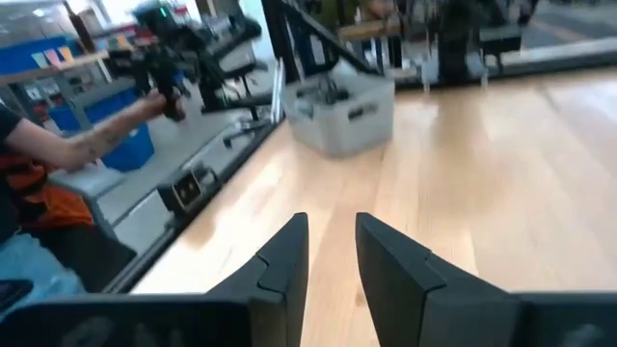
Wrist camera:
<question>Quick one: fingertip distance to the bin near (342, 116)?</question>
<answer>about 35.6 cm</answer>
